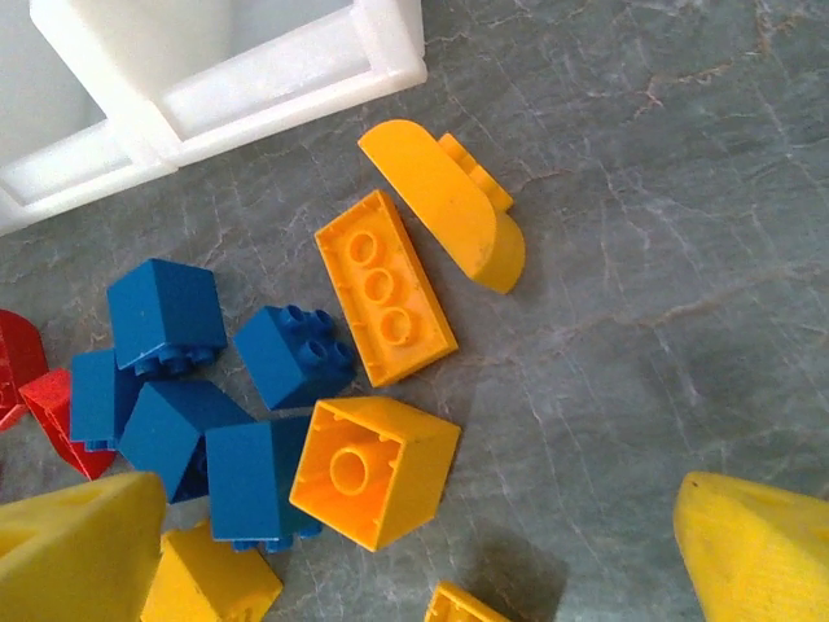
What lateral offset separates the blue brick located at (294, 359) from the gripper's fingertips?
Left 4.2cm
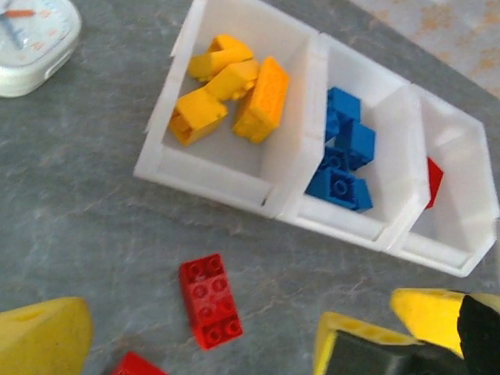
What lateral offset separates the blue brick located at (330, 185) from the gripper's fingertips?
Right 5.4cm
